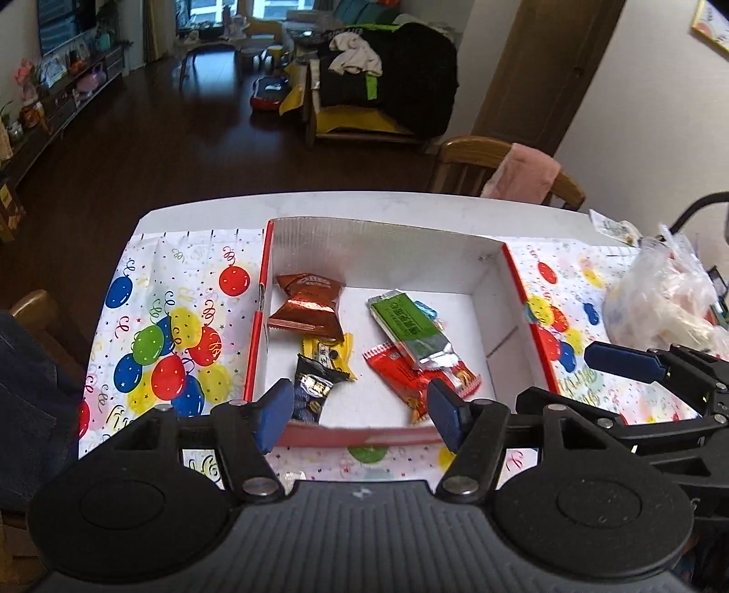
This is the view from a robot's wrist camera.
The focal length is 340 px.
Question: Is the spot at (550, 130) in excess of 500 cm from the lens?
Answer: nope

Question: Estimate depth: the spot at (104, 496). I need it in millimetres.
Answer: about 45 mm

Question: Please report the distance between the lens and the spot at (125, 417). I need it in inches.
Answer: about 11.5 in

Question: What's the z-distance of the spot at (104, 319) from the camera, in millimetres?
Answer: about 348 mm

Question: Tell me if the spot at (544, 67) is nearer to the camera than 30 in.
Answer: nope

